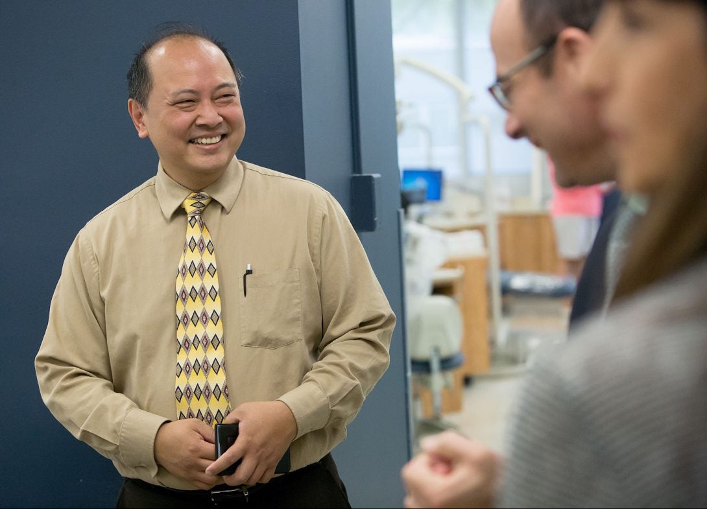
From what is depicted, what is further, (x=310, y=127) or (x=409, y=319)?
(x=409, y=319)

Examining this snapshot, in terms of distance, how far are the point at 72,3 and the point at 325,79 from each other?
0.77 metres

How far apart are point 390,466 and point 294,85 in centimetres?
141

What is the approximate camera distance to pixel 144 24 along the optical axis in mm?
2314

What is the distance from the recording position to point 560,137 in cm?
100

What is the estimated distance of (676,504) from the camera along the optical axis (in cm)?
54

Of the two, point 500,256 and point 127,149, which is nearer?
point 127,149

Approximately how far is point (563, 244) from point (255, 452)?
15.2 feet

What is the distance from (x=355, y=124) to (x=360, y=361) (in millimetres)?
1041

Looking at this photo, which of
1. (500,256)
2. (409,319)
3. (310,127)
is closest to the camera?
(310,127)

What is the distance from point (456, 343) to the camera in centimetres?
454

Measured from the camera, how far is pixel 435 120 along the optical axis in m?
8.62

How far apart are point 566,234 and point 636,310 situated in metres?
5.50

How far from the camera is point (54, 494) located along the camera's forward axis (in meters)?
2.46

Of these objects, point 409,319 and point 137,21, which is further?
point 409,319

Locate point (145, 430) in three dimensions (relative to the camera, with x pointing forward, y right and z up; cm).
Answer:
(167, -44, -37)

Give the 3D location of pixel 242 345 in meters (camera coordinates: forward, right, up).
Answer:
(1.77, -0.25, -0.20)

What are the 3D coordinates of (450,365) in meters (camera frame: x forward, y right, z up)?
(4.52, 0.55, -0.63)

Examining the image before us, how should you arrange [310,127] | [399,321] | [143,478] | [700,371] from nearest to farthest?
[700,371]
[143,478]
[310,127]
[399,321]

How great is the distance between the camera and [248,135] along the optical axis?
89.4 inches

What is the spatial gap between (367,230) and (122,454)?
43.8 inches

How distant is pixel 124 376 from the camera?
1827 mm

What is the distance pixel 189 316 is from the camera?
178 centimetres
